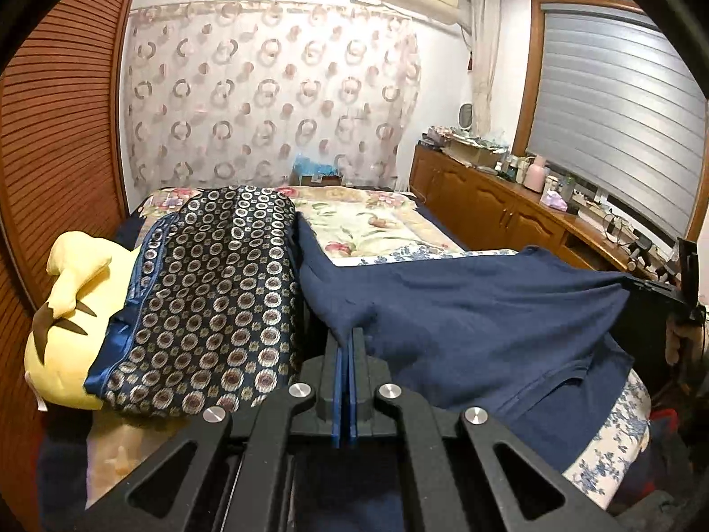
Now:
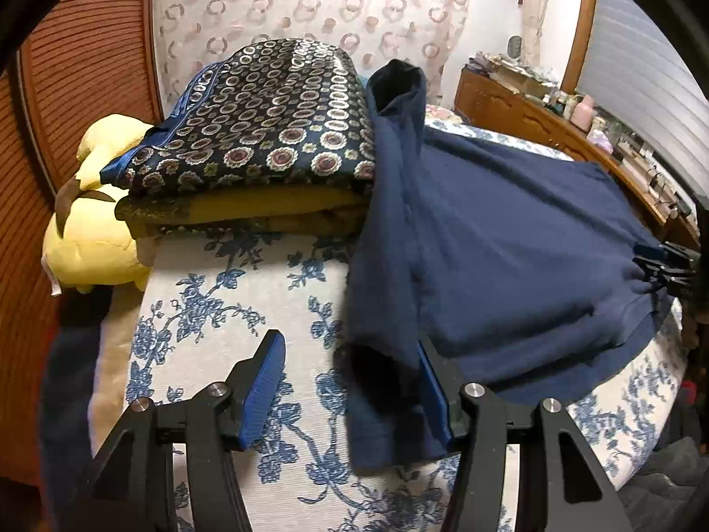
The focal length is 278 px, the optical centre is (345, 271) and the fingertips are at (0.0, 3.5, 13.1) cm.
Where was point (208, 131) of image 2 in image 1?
[163, 343]
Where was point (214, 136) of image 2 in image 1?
[169, 352]
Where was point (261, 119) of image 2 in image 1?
[205, 334]
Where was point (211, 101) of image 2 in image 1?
[161, 283]
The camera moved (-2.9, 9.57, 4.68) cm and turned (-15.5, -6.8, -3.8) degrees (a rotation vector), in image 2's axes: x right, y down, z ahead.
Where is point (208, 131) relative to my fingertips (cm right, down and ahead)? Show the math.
Same point in image 1: (163, 343)
Lens distortion: too large to triangulate
Estimated depth ≈ 16.2 cm
Right of the camera ≈ -9.7 cm
Down from the camera ≈ -9.9 cm
From the fingertips = (right, down, depth) - fingertips = (-9.7, -9.9, 16.2) - (0.0, 3.5, 13.1) = (-9.7, -13.4, 3.1) cm
Between the fingers? no
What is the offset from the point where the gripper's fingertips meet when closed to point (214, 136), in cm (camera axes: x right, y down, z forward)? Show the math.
Same point in image 1: (169, 352)
Lens distortion: too large to triangulate
Estimated depth ≈ 16.0 cm
Right of the camera ≈ -9.0 cm
Down from the camera ≈ -9.2 cm
From the fingertips = (right, down, depth) - fingertips = (-9.0, -9.2, 16.0) - (0.0, 3.5, 13.1) = (-9.0, -12.7, 2.9) cm
Between the fingers? no
